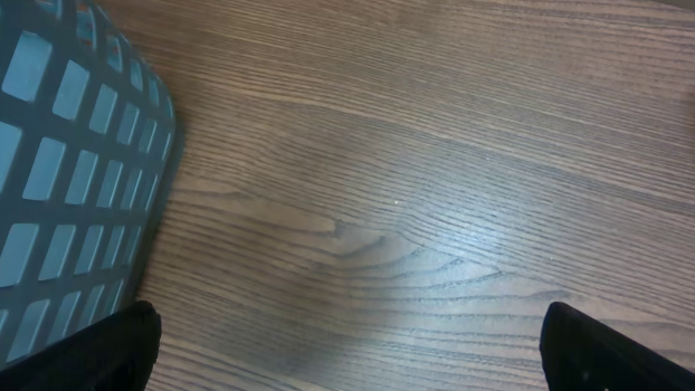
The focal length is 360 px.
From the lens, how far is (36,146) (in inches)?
5.66

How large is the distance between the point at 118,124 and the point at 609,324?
14.13 inches

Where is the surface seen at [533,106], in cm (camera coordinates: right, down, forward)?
(15.3, -7.3, 29.7)

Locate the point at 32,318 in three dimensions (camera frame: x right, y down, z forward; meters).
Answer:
(-0.146, 0.057, 0.166)

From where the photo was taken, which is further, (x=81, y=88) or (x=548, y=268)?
(x=548, y=268)

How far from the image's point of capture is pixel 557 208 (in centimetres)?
28.6

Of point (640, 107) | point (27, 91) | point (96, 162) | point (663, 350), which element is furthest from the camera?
point (640, 107)

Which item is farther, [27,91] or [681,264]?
[681,264]

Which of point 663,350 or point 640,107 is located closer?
point 663,350

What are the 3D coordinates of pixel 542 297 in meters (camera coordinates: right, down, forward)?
(0.149, 0.078, 0.277)

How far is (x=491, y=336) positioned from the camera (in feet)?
0.90

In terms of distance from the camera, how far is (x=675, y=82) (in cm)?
29.7

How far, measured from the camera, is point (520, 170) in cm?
29.0

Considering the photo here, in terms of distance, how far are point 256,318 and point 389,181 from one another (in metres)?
0.15

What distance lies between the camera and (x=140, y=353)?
0.09 meters

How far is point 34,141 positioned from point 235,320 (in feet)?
0.61

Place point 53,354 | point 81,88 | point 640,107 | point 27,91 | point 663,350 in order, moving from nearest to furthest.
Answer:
point 53,354, point 27,91, point 81,88, point 663,350, point 640,107

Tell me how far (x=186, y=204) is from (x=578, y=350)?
28.1 centimetres

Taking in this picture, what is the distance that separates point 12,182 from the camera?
0.14m

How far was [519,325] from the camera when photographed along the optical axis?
0.28m

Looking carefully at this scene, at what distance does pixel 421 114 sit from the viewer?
298 millimetres

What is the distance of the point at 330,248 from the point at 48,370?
0.23m

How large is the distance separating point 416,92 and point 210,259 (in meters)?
0.21
